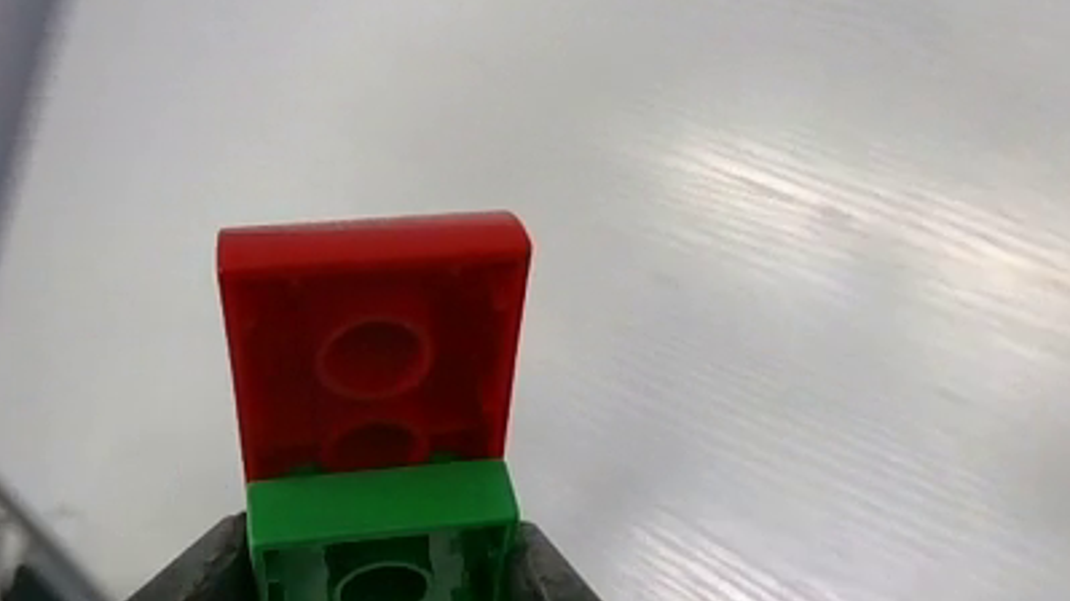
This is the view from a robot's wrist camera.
**Question:** 5.8 centimeters of clearance, enough for the red lego? True or false?
**Answer:** True.

